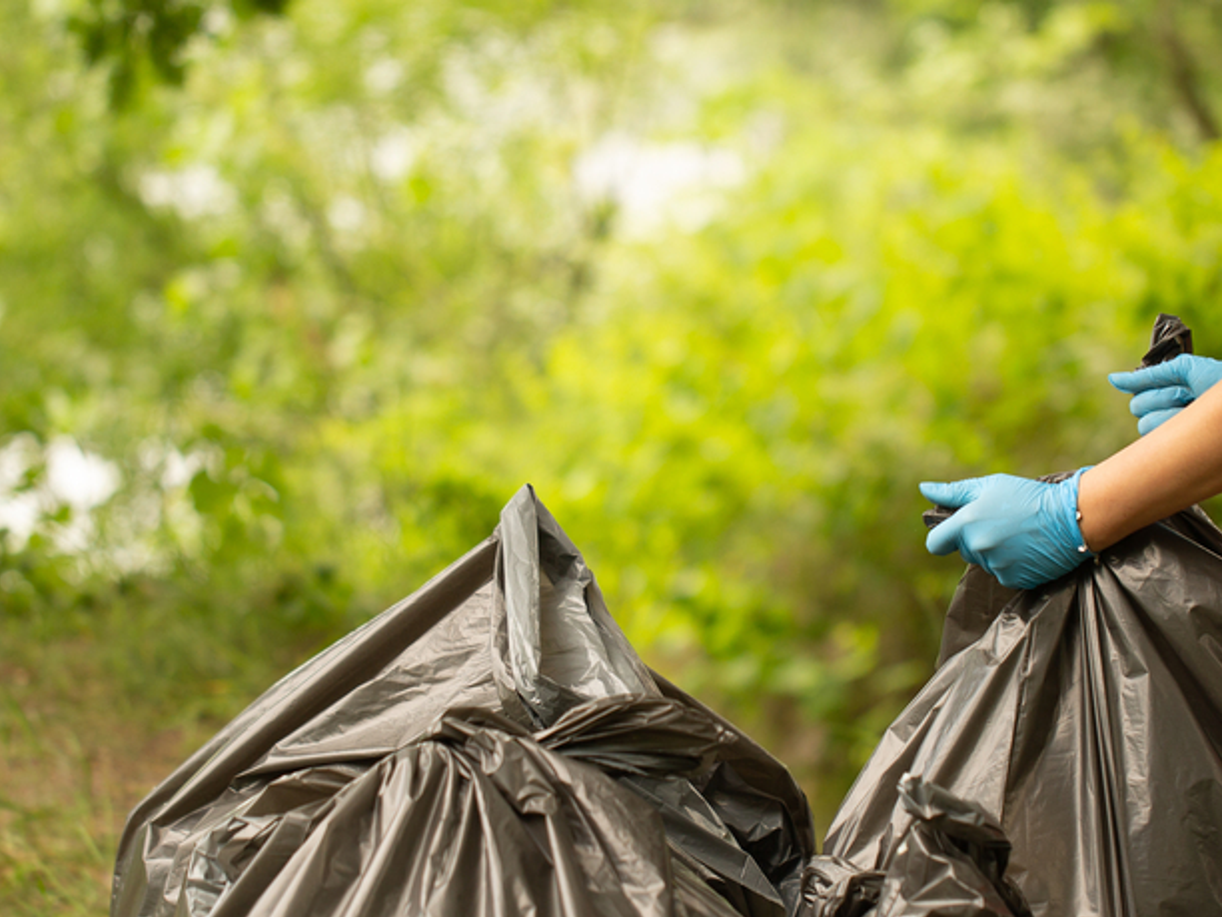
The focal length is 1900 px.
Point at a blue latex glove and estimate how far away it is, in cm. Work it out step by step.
Location: (1011, 526)
Opposite edges: (923, 496), (1089, 548)
Span in the image = √((1089 - 923)² + (548 - 496)²) = 174 px
Real span ≈ 15.0 cm
Distance = focal length × real span / span in the image = 1900 × 15.0 / 174 = 163.8 cm
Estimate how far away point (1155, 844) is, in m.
1.558
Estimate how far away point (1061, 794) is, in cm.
160.4
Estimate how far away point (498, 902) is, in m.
1.424
